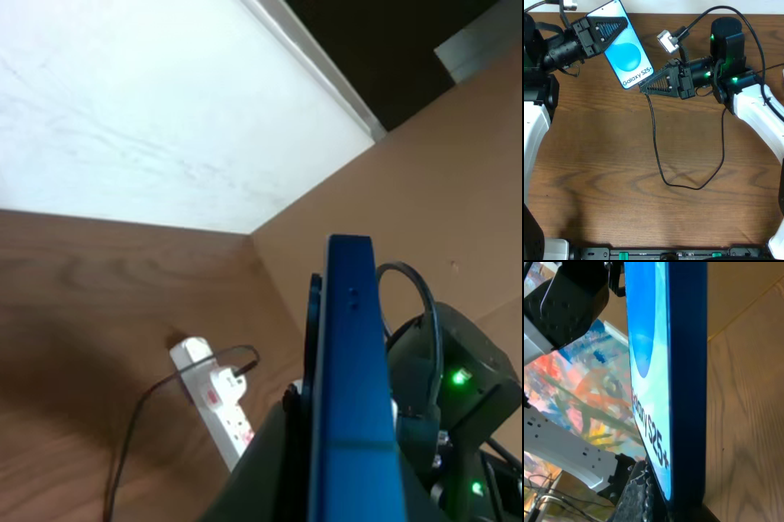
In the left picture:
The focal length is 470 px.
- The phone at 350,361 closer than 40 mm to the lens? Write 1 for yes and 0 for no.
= 0
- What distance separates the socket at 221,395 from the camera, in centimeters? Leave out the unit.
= 61.6
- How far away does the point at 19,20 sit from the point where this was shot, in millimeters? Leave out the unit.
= 375
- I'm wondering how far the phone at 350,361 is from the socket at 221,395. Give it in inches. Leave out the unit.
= 22.4
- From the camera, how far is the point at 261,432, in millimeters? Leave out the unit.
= 79
